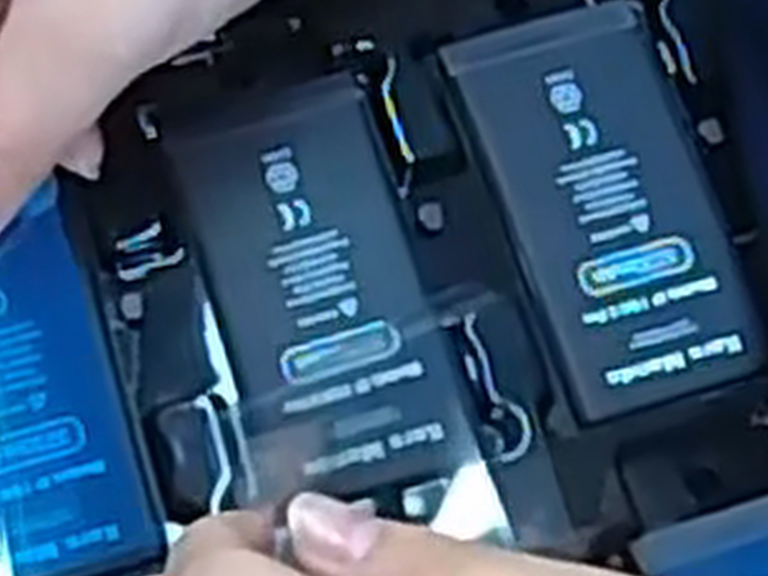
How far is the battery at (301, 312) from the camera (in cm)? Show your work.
Edge pixels: (254, 97), (379, 490)
Physical span: about 8.3 cm
Apparent span = sqrt((379 - 254)^2 + (490 - 97)^2) = 412 px
Focal length: about 1690 px
Depth = focal length * physical span / apparent span = 1690 * 8.3 / 412 = 34.0 cm
